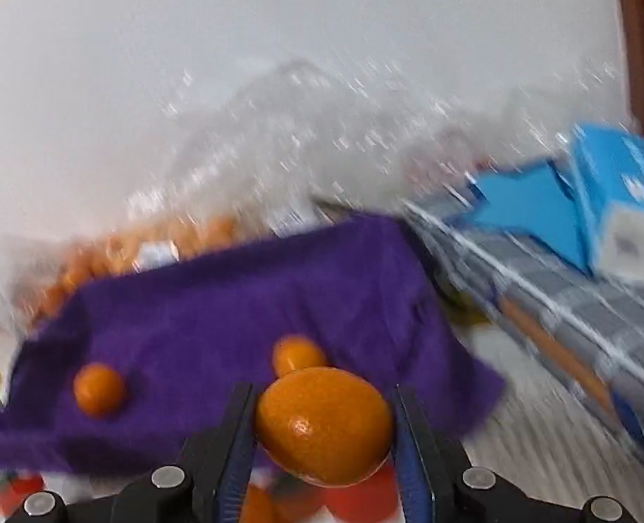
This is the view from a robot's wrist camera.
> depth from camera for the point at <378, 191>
Maybe 16.5 inches.
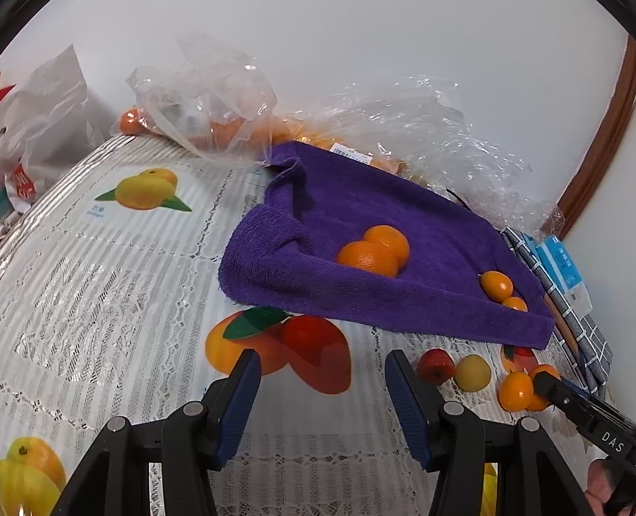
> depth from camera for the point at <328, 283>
Maybe 6.0 inches.
